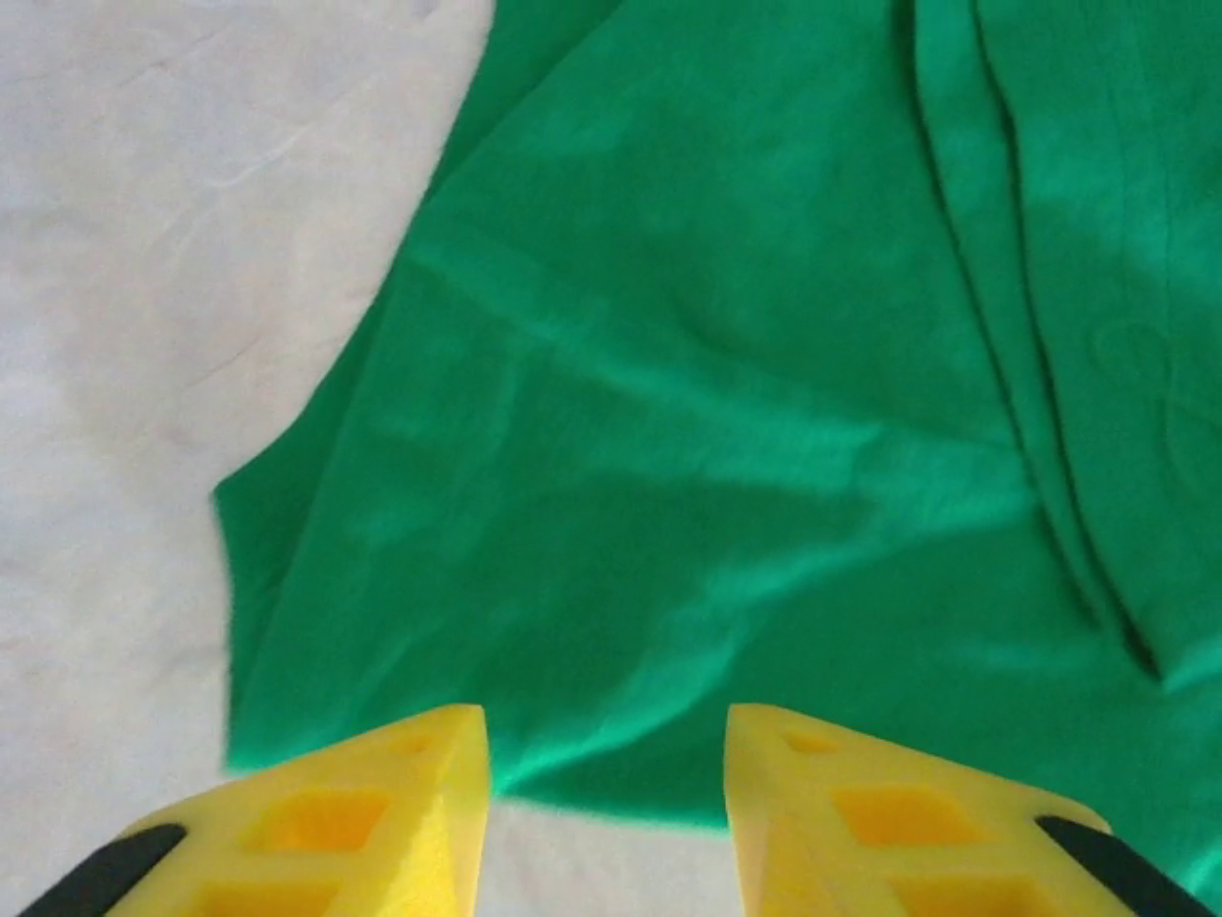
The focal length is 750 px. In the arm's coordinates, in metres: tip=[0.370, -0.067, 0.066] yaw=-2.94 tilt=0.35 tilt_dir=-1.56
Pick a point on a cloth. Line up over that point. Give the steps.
Cloth: at (778, 371)
Where the gripper would land: (588, 632)
Gap right in the picture ≈ 0.032 m
Gap up in the picture ≈ 0.047 m
Picture right, in the arm's axes = (cos(yaw), sin(yaw)) = (cos(-2.94), sin(-2.94)) = (-0.980, -0.200)
Picture up, in the arm's axes = (-sin(yaw), cos(yaw)) = (0.200, -0.980)
Move = gap right × picture right + gap up × picture up = 0.032 × (-0.980, -0.200) + 0.047 × (0.200, -0.980) = (-0.022, -0.052) m
Target = tip + move = (0.370, -0.067) + (-0.022, -0.052) = (0.348, -0.119) m
Length of the move = √((-0.022)² + (-0.052)²) = 0.056 m
Lined up to begin with (within 0.02 m)? 0.056 ≥ 0.02, so no
